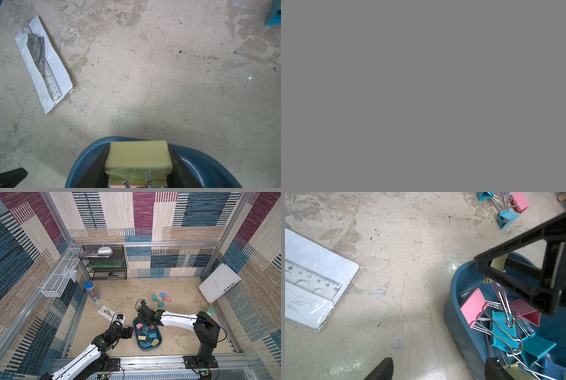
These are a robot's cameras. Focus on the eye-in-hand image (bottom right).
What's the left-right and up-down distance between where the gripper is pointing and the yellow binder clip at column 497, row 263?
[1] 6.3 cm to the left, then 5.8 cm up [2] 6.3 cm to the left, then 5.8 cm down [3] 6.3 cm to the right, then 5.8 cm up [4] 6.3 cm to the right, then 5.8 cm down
3
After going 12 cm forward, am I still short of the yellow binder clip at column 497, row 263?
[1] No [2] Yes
1
